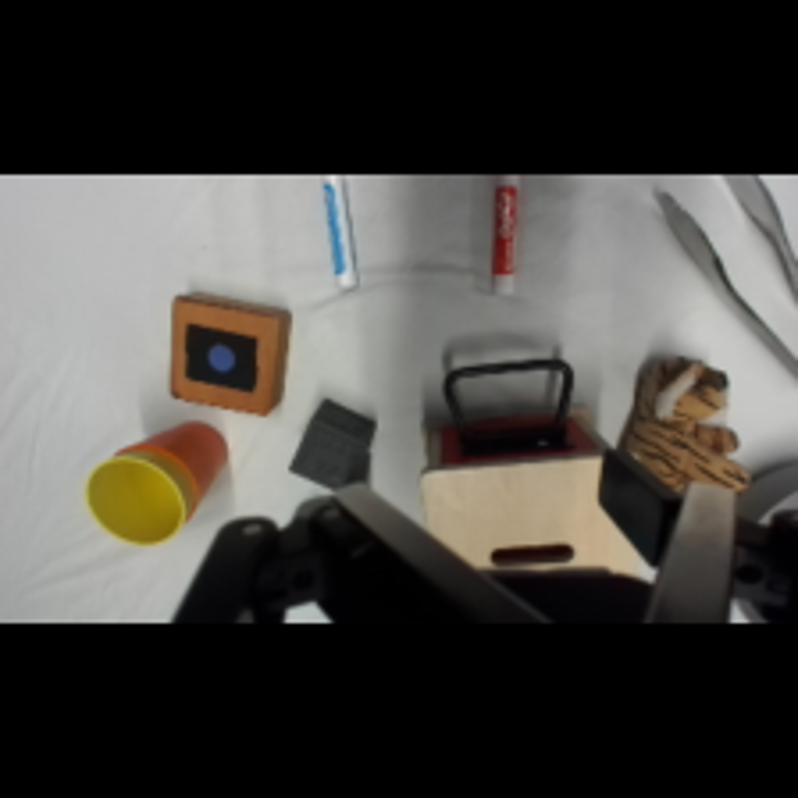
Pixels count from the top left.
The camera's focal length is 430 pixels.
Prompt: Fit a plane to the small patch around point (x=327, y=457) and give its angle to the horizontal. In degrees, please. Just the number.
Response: 3

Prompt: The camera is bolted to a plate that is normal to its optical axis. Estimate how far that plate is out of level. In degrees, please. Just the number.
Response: 17

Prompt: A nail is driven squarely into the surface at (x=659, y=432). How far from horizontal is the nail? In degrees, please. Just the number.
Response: 46

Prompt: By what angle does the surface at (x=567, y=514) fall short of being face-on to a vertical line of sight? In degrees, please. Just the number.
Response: 1

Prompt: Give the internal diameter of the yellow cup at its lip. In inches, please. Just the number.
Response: 3.1

